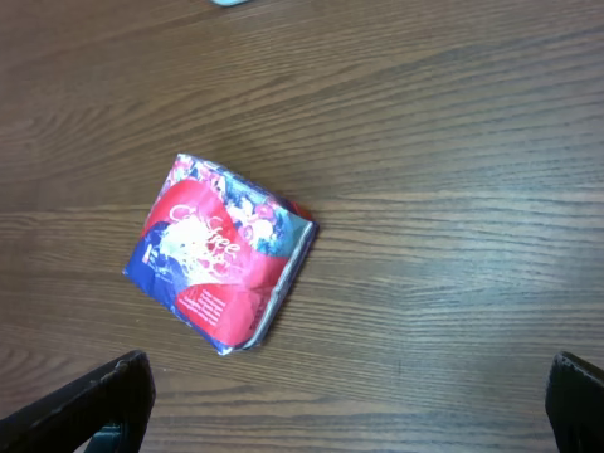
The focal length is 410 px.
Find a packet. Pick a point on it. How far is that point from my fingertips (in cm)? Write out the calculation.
Where the fingertips would meet: pixel (346, 374), depth ~ 9.5 cm
Packet: pixel (220, 251), depth ~ 30.9 cm
Forward = object depth - fingertip depth = 30.9 - 9.5 = 21.4 cm
Right of the fingertips ~ -9.6 cm
Down from the fingertips ~ -1.5 cm
Total distance = sqrt(forward**2 + right**2 + down**2) = sqrt(21.4**2 + (-9.6)**2 + (-1.5)**2) = 23.5 cm
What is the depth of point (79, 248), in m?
0.452
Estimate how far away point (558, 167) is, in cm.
29.1
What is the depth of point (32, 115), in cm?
52.6
